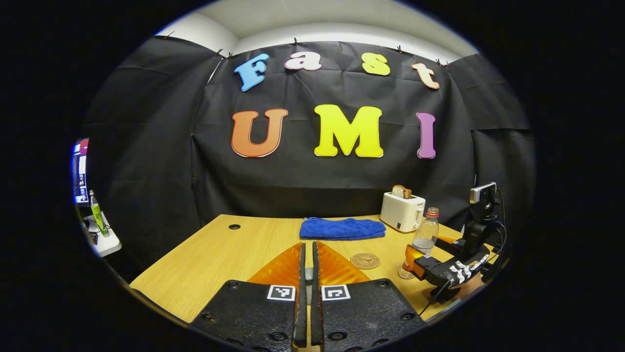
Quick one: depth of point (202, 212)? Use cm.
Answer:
73.3 cm
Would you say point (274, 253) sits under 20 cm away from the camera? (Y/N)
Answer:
N
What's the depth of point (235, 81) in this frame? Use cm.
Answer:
74.6 cm
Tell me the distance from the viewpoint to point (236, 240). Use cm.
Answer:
46.7 cm
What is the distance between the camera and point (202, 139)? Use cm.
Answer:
70.8 cm
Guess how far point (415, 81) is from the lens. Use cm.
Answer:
65.9 cm
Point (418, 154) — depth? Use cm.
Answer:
68.6 cm
